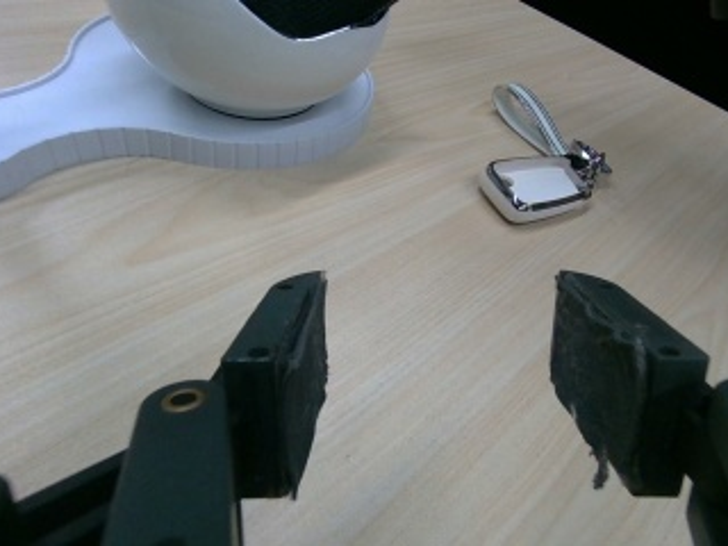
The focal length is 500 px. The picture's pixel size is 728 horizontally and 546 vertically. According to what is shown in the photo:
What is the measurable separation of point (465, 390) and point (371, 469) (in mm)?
49

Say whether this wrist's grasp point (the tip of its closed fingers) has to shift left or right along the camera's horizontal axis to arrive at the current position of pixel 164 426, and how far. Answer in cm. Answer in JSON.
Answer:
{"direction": "left", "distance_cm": 4.3}

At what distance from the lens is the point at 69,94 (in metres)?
0.249

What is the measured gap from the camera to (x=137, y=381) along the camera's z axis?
6.67 inches

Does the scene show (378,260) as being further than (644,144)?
No

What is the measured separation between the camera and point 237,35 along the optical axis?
0.204 m

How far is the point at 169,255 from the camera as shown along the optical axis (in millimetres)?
208

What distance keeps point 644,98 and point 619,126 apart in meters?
0.078

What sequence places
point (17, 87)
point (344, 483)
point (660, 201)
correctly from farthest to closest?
point (660, 201) > point (17, 87) > point (344, 483)

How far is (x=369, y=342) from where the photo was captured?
0.195 meters

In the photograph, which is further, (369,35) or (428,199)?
(428,199)

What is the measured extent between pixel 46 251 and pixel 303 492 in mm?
137

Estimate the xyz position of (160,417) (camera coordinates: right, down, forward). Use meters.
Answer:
(-0.027, 0.019, 0.067)

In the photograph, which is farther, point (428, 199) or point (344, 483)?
point (428, 199)

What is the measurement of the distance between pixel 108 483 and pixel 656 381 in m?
0.076

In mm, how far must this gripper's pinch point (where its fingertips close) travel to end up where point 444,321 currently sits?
99

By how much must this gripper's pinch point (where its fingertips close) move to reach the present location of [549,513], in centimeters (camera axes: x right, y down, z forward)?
(4.4, 7.3, 4.7)

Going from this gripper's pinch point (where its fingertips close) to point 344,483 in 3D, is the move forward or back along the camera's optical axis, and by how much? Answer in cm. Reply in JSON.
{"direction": "forward", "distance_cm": 4.4}

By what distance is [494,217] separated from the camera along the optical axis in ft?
0.871

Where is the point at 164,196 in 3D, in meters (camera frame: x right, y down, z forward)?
(-0.090, -0.035, 0.231)

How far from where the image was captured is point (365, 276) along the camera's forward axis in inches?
8.62

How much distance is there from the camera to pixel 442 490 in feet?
0.524

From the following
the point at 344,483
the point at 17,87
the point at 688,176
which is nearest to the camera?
the point at 344,483

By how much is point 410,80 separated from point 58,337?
0.281 metres

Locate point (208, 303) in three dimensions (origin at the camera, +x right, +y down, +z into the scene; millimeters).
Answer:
(-60, 12, 195)

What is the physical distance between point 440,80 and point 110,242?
10.31 inches

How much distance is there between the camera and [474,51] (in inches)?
16.49
